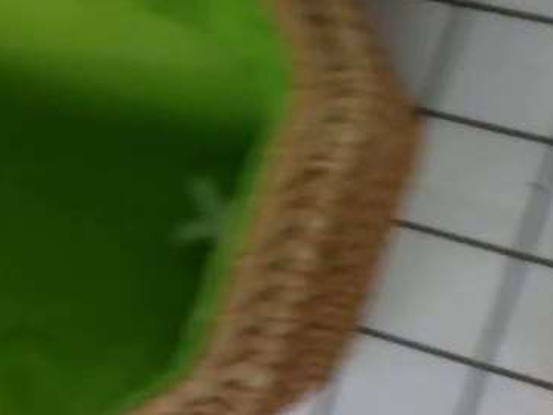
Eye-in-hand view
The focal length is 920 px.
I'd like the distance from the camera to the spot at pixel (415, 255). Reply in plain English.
Seen from the camera, the spot at pixel (415, 255) lies at a depth of 311 mm.
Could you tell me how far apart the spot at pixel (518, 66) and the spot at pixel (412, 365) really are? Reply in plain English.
Between the spot at pixel (518, 66) and the spot at pixel (412, 365), the distance is 105 mm.
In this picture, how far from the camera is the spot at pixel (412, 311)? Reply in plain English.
The spot at pixel (412, 311) appears at a camera distance of 311 mm.
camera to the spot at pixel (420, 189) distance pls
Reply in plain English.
The spot at pixel (420, 189) is at a depth of 311 mm.
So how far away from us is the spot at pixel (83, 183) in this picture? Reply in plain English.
Along the camera's viewing axis, the spot at pixel (83, 183) is 330 mm out.
